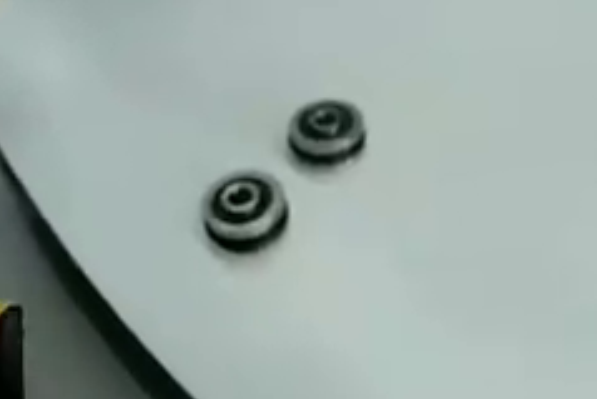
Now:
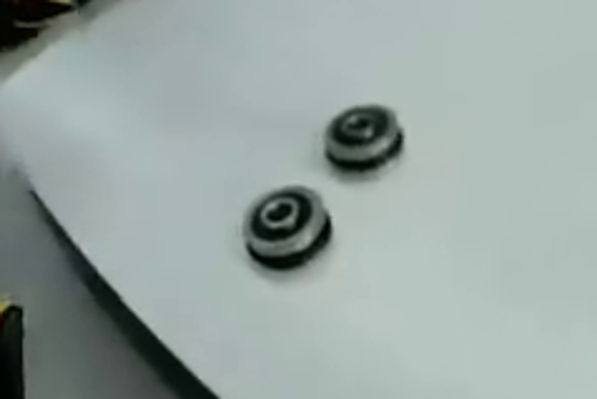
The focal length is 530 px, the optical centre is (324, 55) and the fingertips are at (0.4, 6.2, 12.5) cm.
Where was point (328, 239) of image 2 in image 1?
[285, 229]
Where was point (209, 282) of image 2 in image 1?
[165, 256]
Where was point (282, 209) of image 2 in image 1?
[242, 193]
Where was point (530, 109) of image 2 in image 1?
[491, 128]
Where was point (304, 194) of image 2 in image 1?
[265, 181]
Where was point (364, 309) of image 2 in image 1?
[314, 303]
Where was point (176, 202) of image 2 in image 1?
[136, 170]
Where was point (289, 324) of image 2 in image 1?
[245, 312]
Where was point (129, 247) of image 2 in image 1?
[86, 209]
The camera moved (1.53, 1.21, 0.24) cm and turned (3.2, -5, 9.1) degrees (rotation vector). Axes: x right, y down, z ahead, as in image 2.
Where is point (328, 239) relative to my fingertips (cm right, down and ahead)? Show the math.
In image 1: (285, 229)
Lens distortion: small
With the camera's turn undone = (285, 229) rotated by (-3.2, 5, -9.1) degrees = (362, 263)
Shift in x = 362 - 328 = 34 px
Pixels from centre = 362 - 324 = 38 px
Depth = (focal length * move right - pixels from centre * move ahead) / shift = (530 * 1.53 - 38 * 0.24) / 34 = (810.9 - 9.12) / 34 = 801.78 / 34 = 23.6 cm
Right of the camera ~ 0.2 cm
Down from the camera ~ 8.5 cm
Offset = (right, down, depth) - fingertips = (0.2, 8.5, 23.6) - (0.4, 6.2, 12.5) = (-0.2, 2.3, 11.1) cm
Between the fingers? no
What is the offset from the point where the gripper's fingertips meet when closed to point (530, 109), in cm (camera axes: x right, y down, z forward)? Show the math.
In image 1: (491, 128)
Lens distortion: too large to triangulate
Depth ~ 28.1 cm
Right of the camera ~ 11.5 cm
Down from the camera ~ 3.0 cm
Offset = (right, down, depth) - fingertips = (11.5, 3.0, 28.1) - (0.4, 6.2, 12.5) = (11.1, -3.2, 15.6) cm
Between the fingers? no
